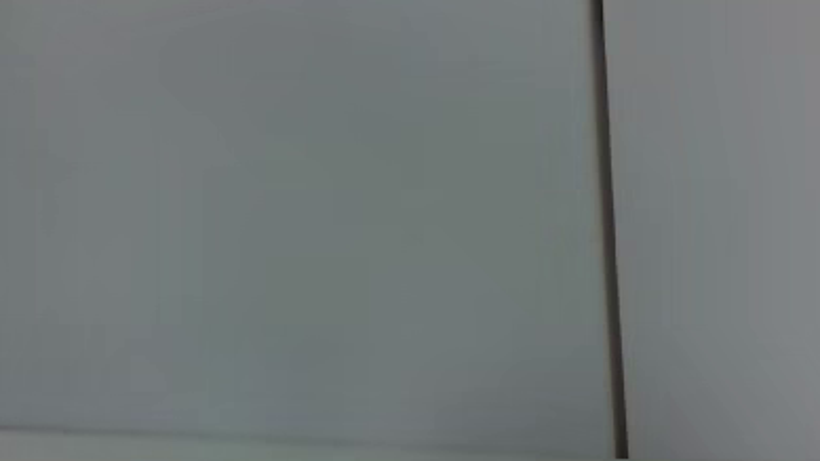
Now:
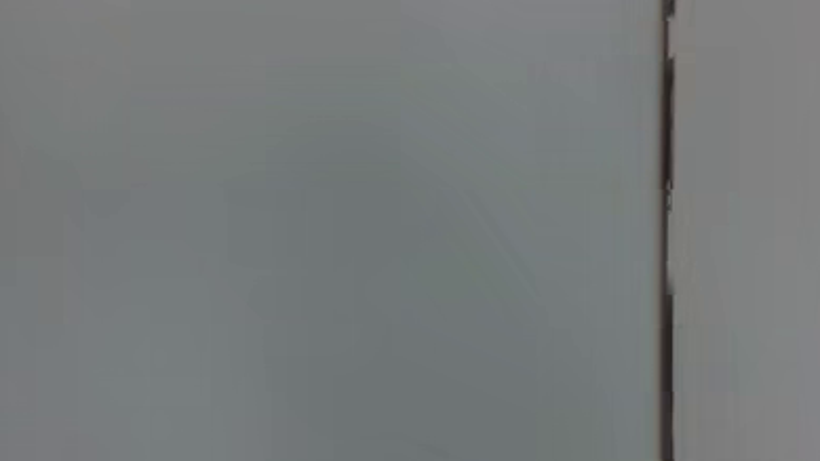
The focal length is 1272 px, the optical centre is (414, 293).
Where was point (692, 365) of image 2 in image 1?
[630, 206]
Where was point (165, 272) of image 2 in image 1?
[143, 137]
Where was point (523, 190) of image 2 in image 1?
[464, 43]
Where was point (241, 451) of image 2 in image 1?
[224, 302]
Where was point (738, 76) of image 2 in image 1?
out of view
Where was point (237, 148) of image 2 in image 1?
[197, 14]
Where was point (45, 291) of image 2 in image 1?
[38, 159]
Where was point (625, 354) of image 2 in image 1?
[567, 199]
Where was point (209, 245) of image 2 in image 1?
[180, 109]
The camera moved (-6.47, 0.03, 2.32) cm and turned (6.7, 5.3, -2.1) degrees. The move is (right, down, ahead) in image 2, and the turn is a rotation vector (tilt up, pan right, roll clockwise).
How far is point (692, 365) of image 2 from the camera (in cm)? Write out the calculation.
Match in image 1: (630, 206)
Lens distortion: small
Corrected for the turn = (630, 206) rotated by (-6.7, -5.3, 2.1) degrees = (511, 361)
Shift in x = 511 − 692 = -181 px
Pixels from centre = 511 − 414 = 97 px
Depth = (focal length × move right − pixels from centre × move ahead) / shift = (1272 × (-6.47) − 97 × 2.32) / (-181) = (-8229.84 − 225.04) / (-181) = -8454.88 / (-181) = 46.7 cm
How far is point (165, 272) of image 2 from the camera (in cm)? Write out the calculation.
Match in image 1: (143, 137)
Lens distortion: small
Corrected for the turn = (143, 137) rotated by (-6.7, -5.3, 2.1) degrees = (23, 272)
Shift in x = 23 − 165 = -142 px
Pixels from centre = 23 − 414 = -391 px
Depth = (focal length × move right − pixels from centre × move ahead) / shift = (1272 × (-6.47) − (-391) × 2.32) / (-142) = (-8229.84 − (-907.12)) / (-142) = -7322.72 / (-142) = 51.6 cm
